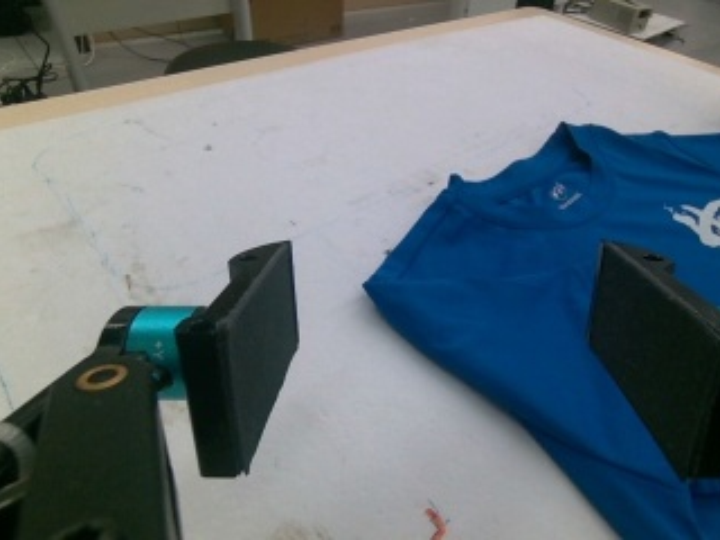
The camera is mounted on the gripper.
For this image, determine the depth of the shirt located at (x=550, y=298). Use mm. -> 235
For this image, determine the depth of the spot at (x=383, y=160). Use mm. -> 332
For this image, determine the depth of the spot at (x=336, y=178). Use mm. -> 315
